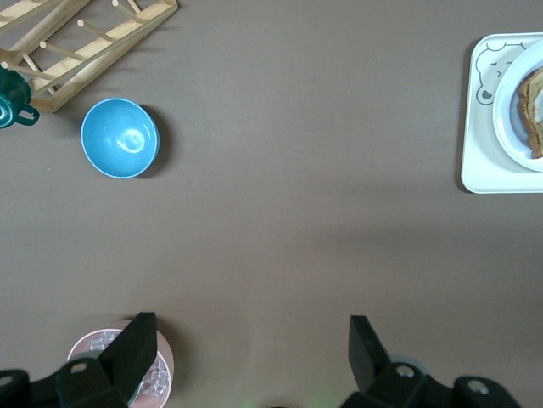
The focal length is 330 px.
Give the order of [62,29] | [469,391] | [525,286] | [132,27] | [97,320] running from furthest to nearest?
[97,320] → [525,286] → [62,29] → [132,27] → [469,391]

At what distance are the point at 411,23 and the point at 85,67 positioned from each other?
0.574m

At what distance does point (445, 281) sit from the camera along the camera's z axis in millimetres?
630

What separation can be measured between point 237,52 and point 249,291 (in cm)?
44.7

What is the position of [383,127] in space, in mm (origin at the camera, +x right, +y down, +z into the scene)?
(195, -143, 588)

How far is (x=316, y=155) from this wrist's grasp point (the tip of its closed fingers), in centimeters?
47.3

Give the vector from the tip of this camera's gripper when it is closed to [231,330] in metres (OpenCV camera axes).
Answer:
(-0.078, 0.187, 0.506)

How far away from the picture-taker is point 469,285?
0.629m

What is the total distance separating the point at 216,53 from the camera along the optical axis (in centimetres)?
57.9

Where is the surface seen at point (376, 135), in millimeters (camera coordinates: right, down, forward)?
(184, -130, 590)

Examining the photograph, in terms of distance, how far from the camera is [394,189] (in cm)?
60.6

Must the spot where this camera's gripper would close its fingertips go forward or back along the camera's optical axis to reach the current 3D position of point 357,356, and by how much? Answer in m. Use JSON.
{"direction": "back", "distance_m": 0.028}

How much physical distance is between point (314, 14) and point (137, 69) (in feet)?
1.078

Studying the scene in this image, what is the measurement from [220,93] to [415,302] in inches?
21.36

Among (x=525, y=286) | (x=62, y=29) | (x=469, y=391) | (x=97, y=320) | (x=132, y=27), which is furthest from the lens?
(x=97, y=320)

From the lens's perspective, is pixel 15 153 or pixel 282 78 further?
pixel 15 153

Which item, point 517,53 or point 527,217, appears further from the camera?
point 527,217

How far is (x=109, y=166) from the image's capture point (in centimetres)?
59.6

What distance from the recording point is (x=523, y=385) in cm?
65.8

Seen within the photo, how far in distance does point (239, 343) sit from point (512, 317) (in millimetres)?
541

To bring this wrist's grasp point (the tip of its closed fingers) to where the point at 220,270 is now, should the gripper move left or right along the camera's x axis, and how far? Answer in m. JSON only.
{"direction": "left", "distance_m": 0.096}

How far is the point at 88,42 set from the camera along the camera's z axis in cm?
58.9

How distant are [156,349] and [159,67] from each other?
22.04 inches

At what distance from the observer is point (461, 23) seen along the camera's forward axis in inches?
21.77

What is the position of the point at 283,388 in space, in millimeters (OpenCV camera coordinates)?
(20, 378, 687)

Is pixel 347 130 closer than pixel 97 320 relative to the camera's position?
Yes

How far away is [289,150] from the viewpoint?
1.976ft
